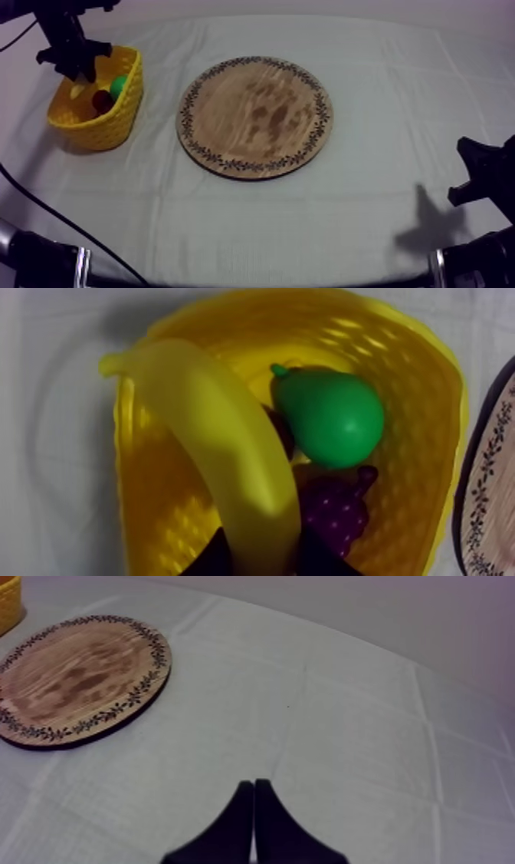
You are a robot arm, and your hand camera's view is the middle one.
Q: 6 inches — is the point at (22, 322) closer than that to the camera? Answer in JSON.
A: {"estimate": false}
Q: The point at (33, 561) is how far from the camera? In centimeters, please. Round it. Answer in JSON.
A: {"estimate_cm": 33}
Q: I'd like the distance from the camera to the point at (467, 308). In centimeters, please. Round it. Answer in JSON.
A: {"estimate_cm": 22}
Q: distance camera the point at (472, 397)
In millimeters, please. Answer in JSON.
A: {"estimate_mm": 231}
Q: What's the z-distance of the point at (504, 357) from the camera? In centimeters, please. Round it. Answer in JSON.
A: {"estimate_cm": 22}
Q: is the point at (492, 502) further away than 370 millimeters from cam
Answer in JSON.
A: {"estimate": false}
